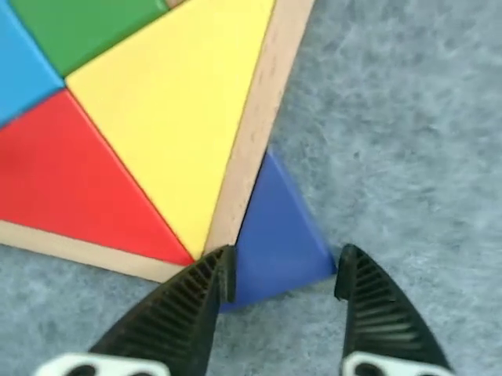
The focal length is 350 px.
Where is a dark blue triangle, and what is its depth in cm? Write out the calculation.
Pixel: (277, 233)
Edge pixels: (240, 230), (332, 252)
Apparent size = √((332 − 240)² + (252 − 230)²) = 95 px
Physical size ≈ 3.3 cm
Distance = focal length × physical size / apparent size = 350 × 3.3 / 95 = 12.2 cm
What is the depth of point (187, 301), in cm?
9.2
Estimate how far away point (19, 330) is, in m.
0.14
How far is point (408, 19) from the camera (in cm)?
9.4
